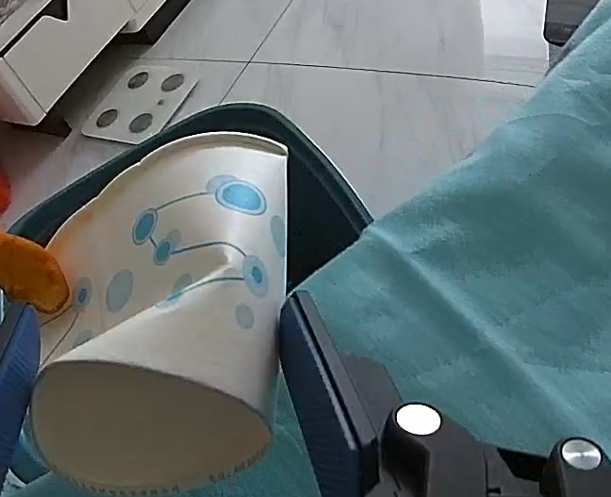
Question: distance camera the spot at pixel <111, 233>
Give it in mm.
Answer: 139 mm.

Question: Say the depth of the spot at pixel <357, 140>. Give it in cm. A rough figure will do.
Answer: 129 cm.

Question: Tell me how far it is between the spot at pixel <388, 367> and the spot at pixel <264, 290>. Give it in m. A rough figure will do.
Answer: 0.06 m.

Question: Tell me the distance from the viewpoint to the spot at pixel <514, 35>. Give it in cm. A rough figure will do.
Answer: 134 cm.

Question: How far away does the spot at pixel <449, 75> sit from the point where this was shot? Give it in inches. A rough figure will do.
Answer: 52 in.

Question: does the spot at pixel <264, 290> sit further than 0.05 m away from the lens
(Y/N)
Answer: Y.

